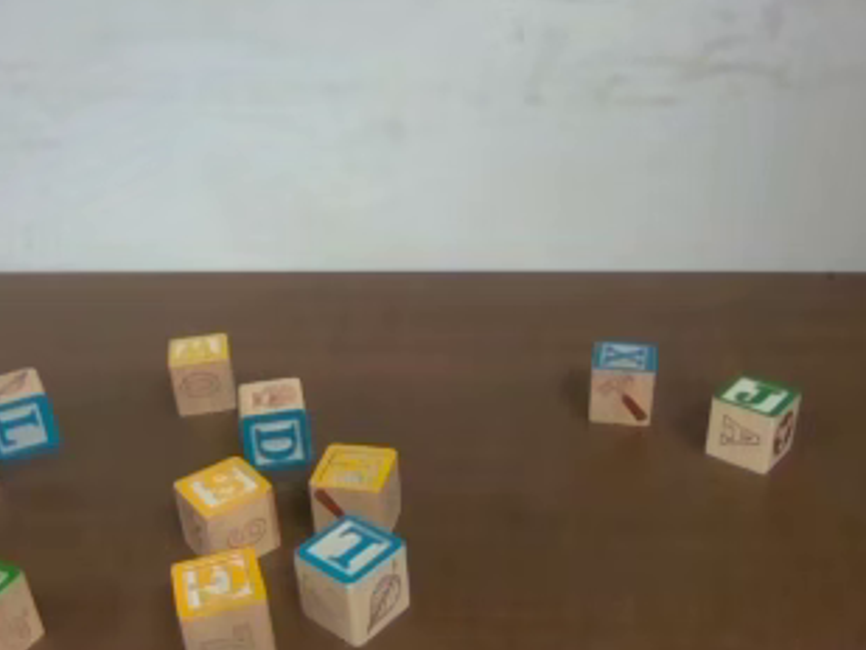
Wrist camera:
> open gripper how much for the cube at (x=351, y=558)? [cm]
4.4 centimeters
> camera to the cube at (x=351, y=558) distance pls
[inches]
12.8 inches
